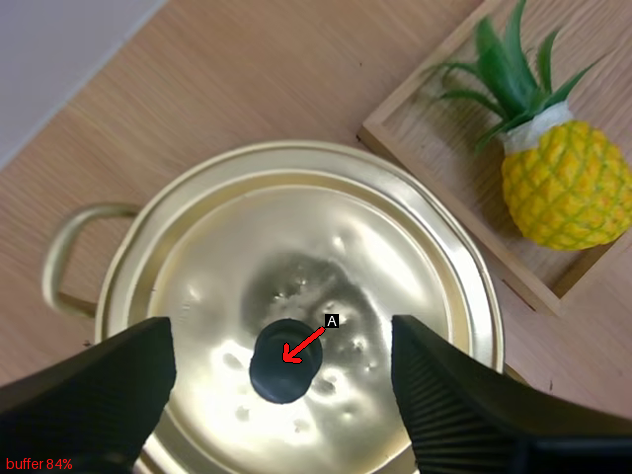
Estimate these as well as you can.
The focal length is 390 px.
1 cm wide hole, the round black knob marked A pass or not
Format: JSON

{"estimate": false}

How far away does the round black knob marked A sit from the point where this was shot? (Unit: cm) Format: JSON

{"estimate_cm": 13.6}

